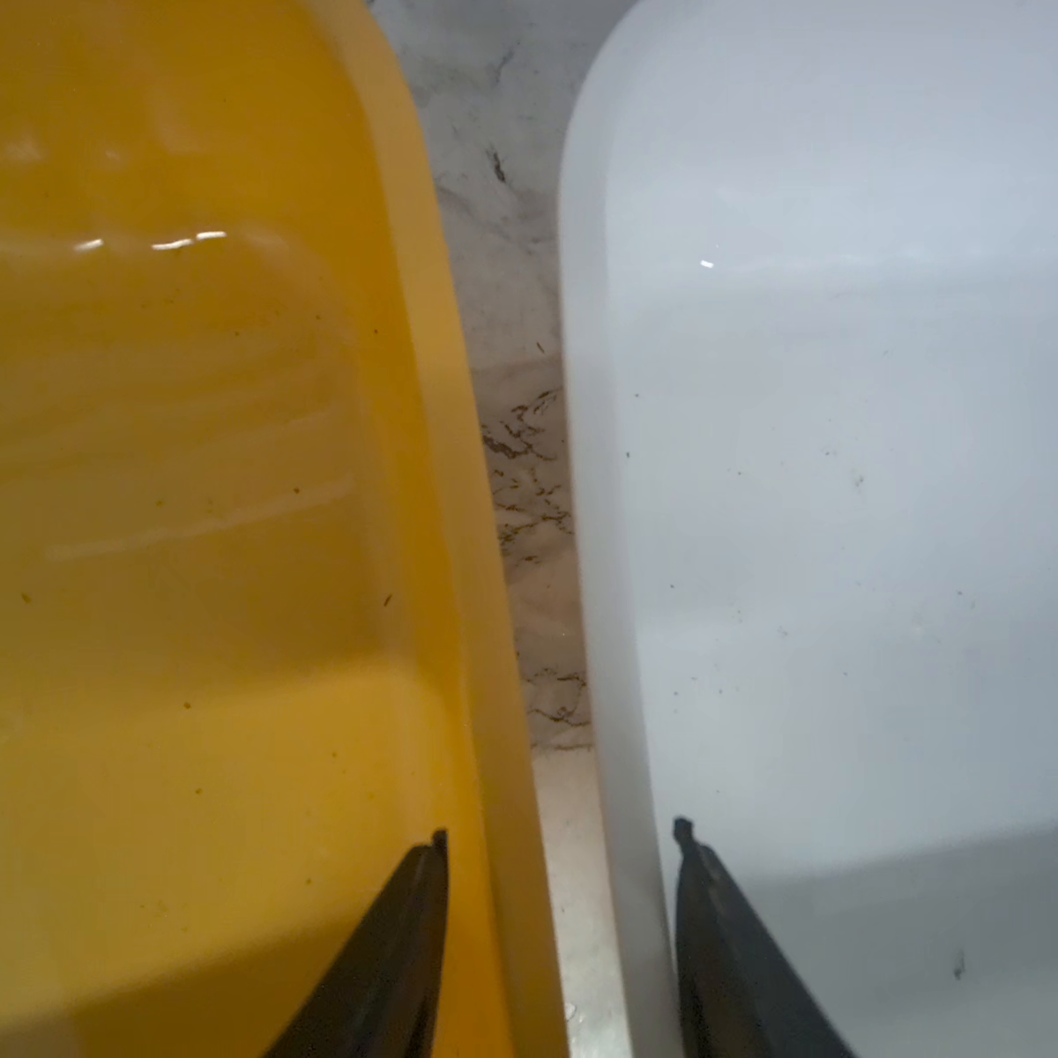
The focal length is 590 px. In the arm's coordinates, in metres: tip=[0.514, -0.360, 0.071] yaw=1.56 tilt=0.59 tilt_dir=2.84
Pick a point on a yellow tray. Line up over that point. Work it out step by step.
Yellow tray: at (102, 677)
Going straight down, the gripper lands at: (547, 873)
Gap right in the image: about -0.093 m
Gap up in the image: about 0.026 m
Image right, in the arm's axes = (cos(yaw), sin(yaw)) = (cos(1.56), sin(1.56)) = (0.011, 1.000)
Image up, in the arm's axes = (-sin(yaw), cos(yaw)) = (-1.000, 0.011)
Move = gap right * image right + gap up * image up = -0.093 * (0.011, 1.000) + 0.026 * (-1.000, 0.011) = (-0.027, -0.093) m
Target = tip + move = (0.514, -0.360) + (-0.027, -0.093) = (0.487, -0.453) m
Length of the move = sqrt((-0.027)^2 + (-0.093)^2) = 0.097 m
Lined up to begin with (within 0.02 m)? 0.097 >= 0.02, so no
